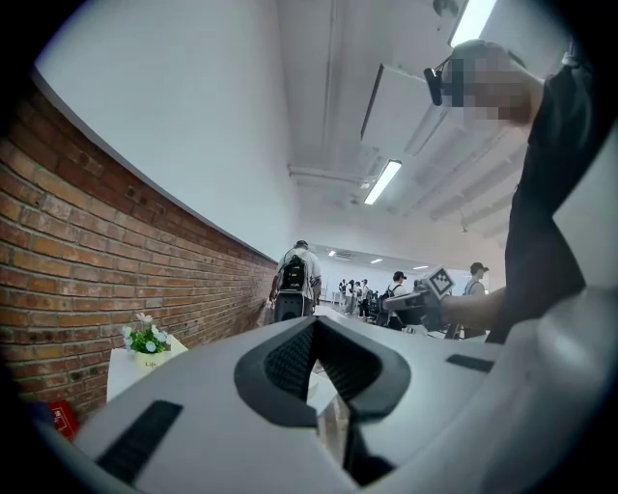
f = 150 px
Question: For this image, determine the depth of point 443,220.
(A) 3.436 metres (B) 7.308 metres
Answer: A

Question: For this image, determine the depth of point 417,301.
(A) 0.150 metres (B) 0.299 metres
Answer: B

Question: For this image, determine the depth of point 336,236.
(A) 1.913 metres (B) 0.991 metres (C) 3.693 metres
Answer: C

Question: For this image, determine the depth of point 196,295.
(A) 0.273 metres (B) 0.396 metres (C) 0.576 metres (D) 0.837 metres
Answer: D

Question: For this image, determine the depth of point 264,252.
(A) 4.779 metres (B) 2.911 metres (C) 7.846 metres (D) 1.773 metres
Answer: D

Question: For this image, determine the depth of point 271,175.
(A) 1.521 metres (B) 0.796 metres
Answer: A

